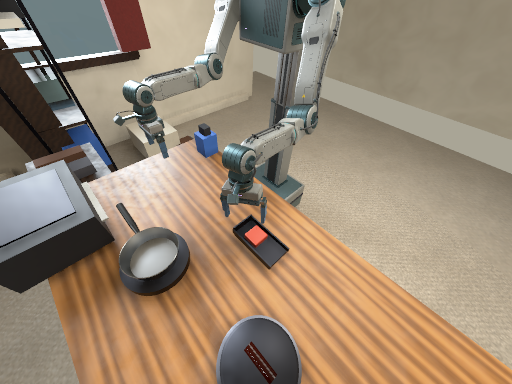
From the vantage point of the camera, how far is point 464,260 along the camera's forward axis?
161.2 centimetres

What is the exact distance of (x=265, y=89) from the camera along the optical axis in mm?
3707

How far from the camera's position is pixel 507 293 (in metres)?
1.455

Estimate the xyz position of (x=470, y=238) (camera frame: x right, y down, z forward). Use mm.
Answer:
(1800, 390, 1753)

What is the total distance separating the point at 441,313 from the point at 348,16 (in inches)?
172.23

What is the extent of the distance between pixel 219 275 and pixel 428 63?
424.7cm

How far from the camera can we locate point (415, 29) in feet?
9.996

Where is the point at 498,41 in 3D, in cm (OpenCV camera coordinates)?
(299.4, -185.8, 257.9)

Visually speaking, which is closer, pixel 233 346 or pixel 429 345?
pixel 233 346

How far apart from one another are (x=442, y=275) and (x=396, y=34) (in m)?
3.572

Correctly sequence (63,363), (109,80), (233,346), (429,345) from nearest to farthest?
(233,346) → (429,345) → (63,363) → (109,80)

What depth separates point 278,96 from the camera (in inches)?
48.67

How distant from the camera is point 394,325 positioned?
60.3 centimetres

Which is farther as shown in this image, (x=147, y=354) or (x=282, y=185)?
(x=282, y=185)

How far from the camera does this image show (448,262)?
1.595 m

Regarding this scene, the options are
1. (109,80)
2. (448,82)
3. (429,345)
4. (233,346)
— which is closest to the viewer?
(233,346)

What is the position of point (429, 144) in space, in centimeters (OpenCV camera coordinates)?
(226.0, -61.9, 272.1)

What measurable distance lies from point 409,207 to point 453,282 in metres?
0.686

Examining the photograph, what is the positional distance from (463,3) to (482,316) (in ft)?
11.854

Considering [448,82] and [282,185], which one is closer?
[282,185]

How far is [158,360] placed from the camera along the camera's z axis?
20.72 inches

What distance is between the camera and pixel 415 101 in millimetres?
3452

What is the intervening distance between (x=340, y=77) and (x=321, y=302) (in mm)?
4580
